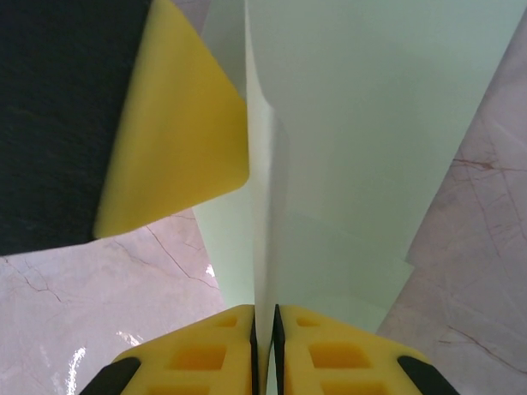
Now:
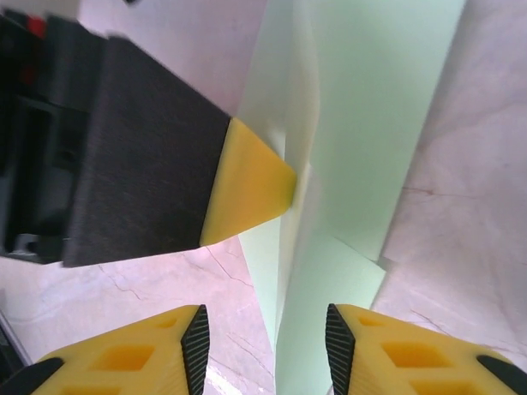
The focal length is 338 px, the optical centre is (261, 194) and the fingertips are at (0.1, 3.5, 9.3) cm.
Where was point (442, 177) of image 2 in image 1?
[508, 146]
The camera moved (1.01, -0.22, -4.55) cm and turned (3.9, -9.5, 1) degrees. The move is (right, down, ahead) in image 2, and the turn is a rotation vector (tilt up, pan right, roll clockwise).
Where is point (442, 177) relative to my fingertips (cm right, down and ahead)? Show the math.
Same point in image 1: (508, 146)
Lens distortion: small
Without the rotation = (508, 146) rotated by (-3.9, 9.5, -1) degrees = (603, 158)
Disparity in x = 603 - 442 = 161 px
Pixels from centre = 603 - 261 = 342 px
Depth = (focal length × move right - pixels from centre × move ahead) / disparity = (338 × 1.01 - 342 × (-4.55)) / 161 = (341.38 - (-1556.1)) / 161 = 1897.48 / 161 = 11.8 cm
Right of the camera = (x - centre x) × depth / focal length = (442 - 261) × 11.8 / 338 = 6.3 cm
Down from the camera = (y - centre y) × depth / focal length = (177 - 194) × 11.8 / 338 = -0.6 cm
Offset = (right, down, depth) - fingertips = (6.3, -0.6, 11.8) - (0.1, 3.5, 9.3) = (6.2, -4.1, 2.5) cm
Would the fingertips close on that exact spot? no
